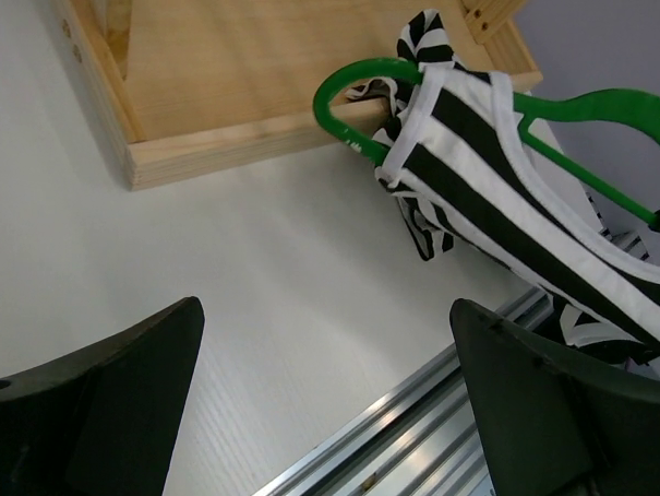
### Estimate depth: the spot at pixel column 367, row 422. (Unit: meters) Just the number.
0.378

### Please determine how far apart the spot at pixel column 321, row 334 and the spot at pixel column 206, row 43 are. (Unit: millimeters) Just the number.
301

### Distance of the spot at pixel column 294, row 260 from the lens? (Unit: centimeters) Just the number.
39.3

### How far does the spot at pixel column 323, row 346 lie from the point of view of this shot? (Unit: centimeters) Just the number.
38.1

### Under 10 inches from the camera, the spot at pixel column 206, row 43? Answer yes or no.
no

